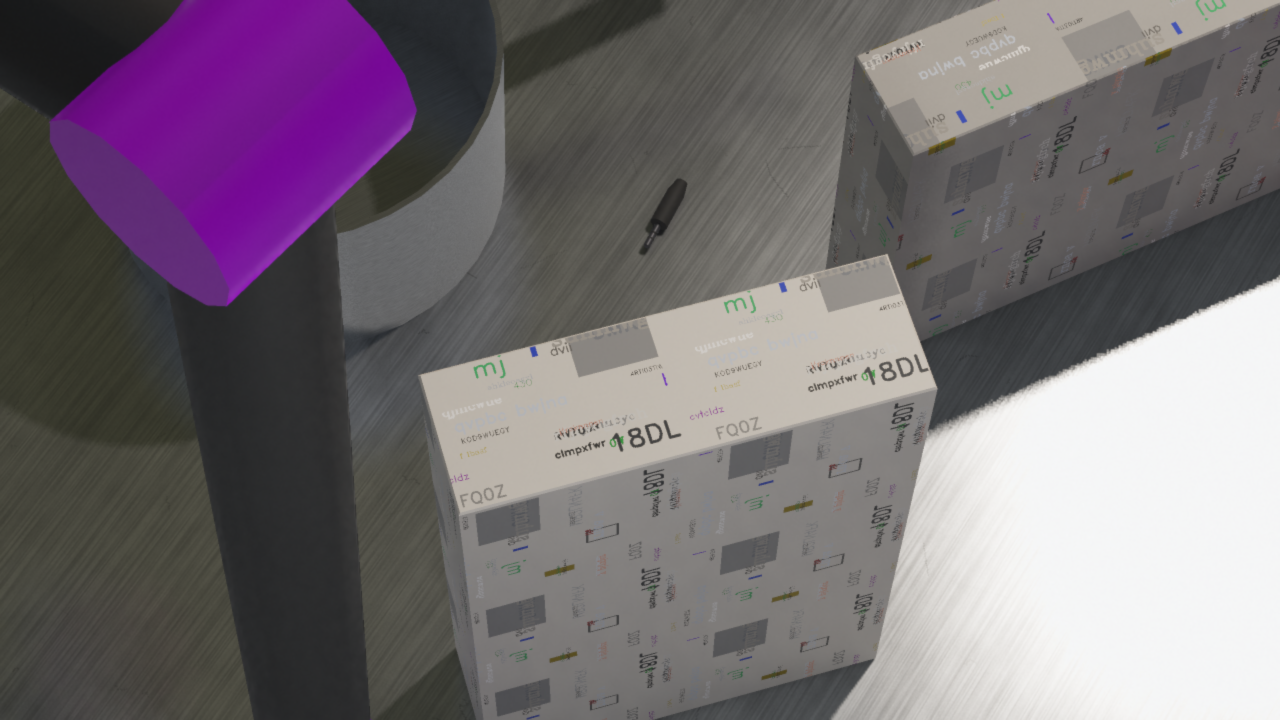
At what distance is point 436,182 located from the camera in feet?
4.391

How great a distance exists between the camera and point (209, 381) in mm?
758

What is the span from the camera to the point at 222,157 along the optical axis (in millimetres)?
636

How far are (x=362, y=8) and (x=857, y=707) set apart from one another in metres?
0.440

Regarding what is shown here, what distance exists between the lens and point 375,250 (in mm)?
1354

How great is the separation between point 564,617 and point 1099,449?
33.1 cm

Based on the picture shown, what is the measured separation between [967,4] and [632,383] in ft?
1.606

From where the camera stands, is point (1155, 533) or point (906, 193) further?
point (1155, 533)

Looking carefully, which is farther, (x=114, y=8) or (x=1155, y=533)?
(x=1155, y=533)

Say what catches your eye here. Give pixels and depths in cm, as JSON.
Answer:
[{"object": "plug", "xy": [666, 209], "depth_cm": 145.4}]

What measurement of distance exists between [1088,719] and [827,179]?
302 mm

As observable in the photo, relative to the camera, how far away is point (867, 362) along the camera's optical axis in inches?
43.49

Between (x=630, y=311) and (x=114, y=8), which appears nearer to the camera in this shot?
(x=114, y=8)

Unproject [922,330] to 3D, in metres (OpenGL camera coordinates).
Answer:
(0.135, 0.014, -1.422)

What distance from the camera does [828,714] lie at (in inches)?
53.18

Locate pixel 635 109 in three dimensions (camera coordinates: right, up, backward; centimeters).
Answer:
(-0.2, 12.6, -148.9)

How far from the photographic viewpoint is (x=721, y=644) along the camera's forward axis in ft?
4.212

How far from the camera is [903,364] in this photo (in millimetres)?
1104
